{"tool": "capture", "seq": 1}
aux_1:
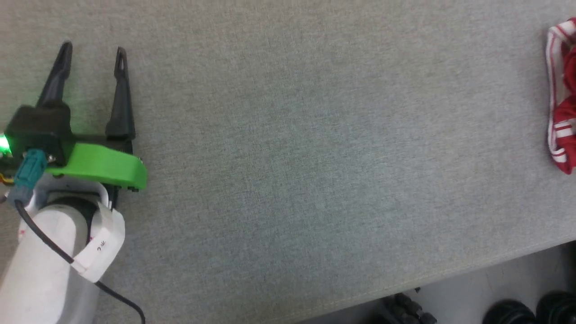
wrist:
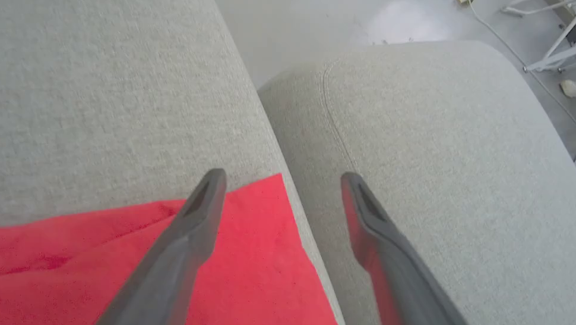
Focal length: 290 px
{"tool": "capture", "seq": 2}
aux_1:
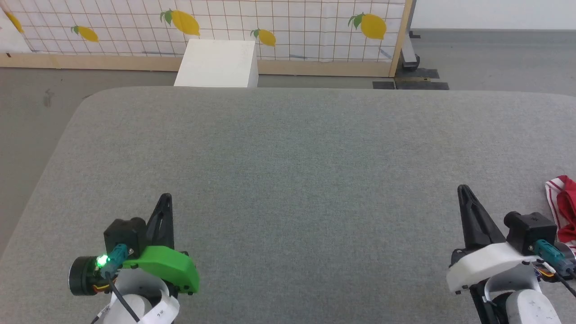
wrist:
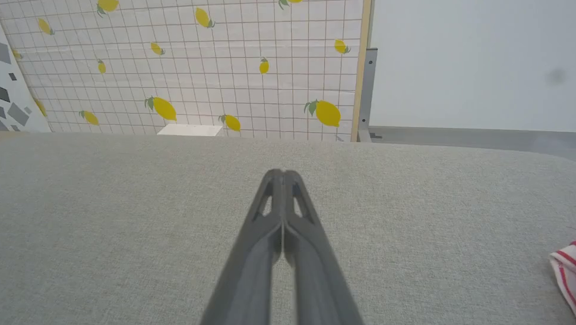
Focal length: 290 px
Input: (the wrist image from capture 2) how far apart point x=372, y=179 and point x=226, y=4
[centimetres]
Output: 72.6
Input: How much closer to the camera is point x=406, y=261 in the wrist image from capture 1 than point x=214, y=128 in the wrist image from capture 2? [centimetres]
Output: 96.1
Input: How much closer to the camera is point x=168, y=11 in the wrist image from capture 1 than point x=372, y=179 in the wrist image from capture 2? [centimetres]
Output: 16.1
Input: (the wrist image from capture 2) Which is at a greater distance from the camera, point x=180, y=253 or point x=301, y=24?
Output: point x=301, y=24
